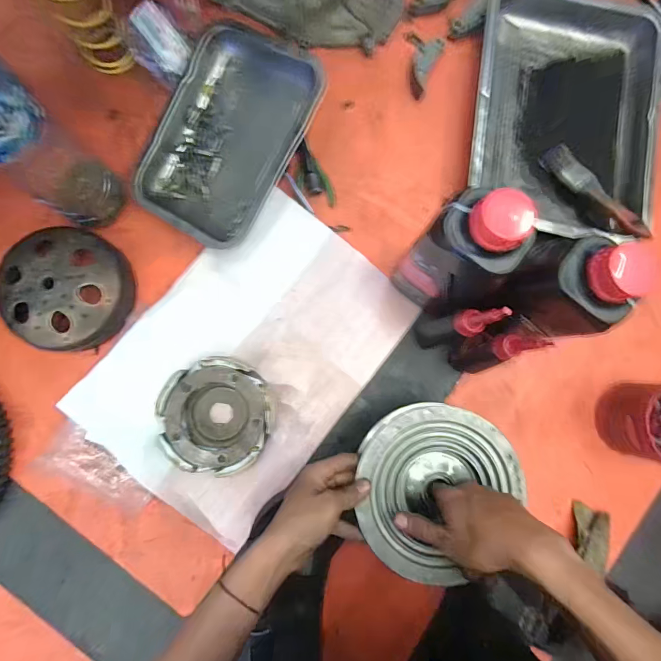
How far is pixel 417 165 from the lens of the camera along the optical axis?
54.3 cm

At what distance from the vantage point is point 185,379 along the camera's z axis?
465 millimetres

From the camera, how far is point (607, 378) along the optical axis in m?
0.521

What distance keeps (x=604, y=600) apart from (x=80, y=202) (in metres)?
0.656

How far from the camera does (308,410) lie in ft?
1.630

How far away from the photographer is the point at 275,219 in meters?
0.505

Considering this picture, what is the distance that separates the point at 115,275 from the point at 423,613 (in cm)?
58.4

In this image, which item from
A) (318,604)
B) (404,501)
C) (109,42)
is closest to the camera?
(404,501)

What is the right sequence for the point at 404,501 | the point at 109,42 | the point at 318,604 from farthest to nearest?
the point at 109,42
the point at 318,604
the point at 404,501

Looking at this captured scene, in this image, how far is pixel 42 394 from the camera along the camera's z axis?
0.491 metres

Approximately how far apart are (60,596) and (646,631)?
616 millimetres

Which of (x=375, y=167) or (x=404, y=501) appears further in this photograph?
(x=375, y=167)

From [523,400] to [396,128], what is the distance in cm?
42.5

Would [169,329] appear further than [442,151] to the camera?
No

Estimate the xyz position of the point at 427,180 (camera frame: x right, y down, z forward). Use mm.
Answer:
(137, -213, 538)

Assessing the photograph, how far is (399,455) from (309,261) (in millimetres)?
269

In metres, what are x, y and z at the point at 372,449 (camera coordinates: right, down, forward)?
(0.045, 0.128, 0.405)

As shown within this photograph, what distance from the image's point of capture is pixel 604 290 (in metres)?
0.306

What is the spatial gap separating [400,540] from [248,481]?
20.2 centimetres

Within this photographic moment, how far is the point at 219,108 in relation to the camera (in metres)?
0.513

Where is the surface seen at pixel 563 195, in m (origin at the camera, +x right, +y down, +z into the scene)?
(0.331, -0.191, 0.538)

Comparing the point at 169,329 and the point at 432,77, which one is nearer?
the point at 169,329

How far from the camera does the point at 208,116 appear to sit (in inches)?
20.19
